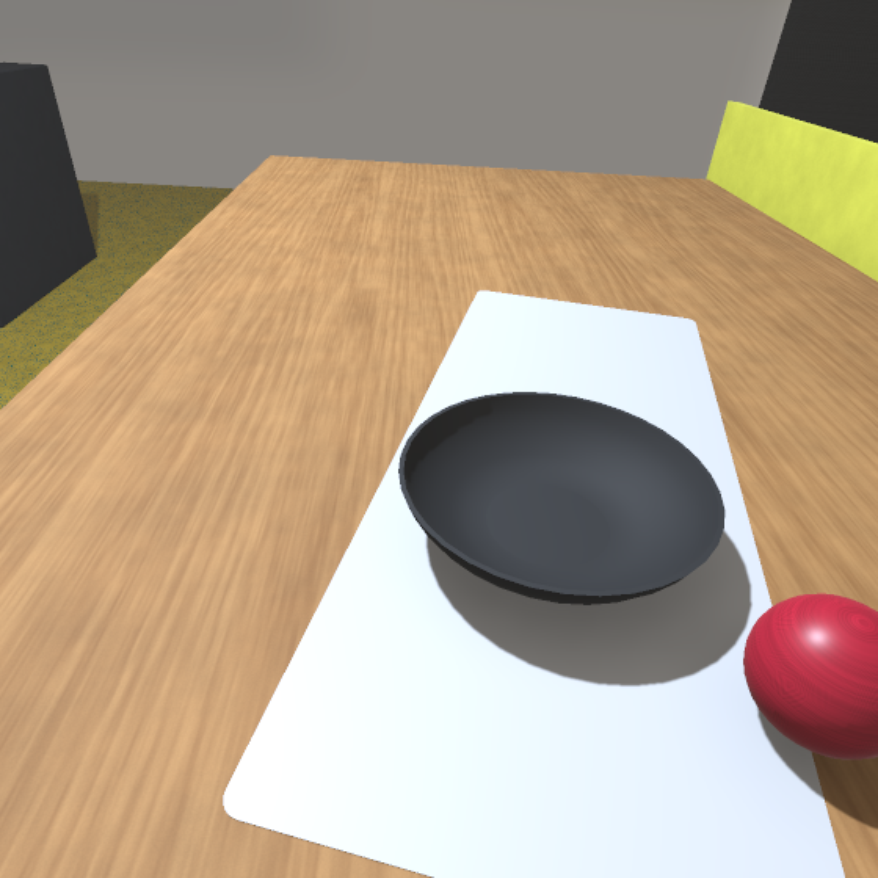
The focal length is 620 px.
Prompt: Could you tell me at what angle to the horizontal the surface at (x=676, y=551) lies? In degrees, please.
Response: 44

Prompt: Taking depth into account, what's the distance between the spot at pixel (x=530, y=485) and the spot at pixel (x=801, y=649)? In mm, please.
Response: 191

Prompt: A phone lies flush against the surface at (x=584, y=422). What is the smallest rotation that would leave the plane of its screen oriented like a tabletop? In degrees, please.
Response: 55

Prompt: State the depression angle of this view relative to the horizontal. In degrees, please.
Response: 35

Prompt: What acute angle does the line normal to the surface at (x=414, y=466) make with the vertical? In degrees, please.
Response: 60

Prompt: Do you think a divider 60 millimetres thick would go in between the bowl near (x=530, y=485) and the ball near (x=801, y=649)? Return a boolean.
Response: false

